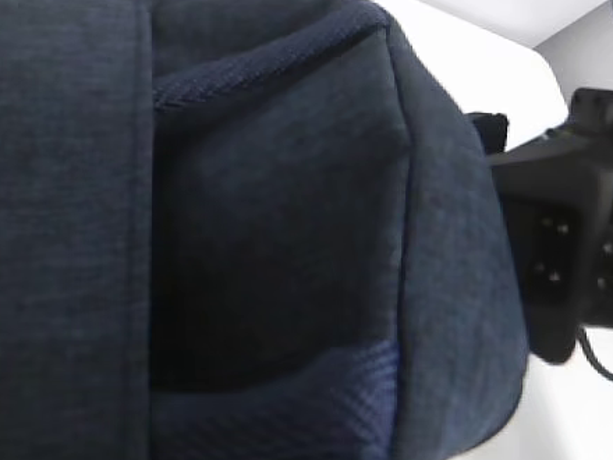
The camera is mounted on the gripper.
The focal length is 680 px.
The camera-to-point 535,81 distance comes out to 0.829 m.
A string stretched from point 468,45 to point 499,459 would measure 0.441 m.
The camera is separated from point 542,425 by 0.569 m.
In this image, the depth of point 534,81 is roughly 0.826 m.
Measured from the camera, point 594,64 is 0.828 m away.
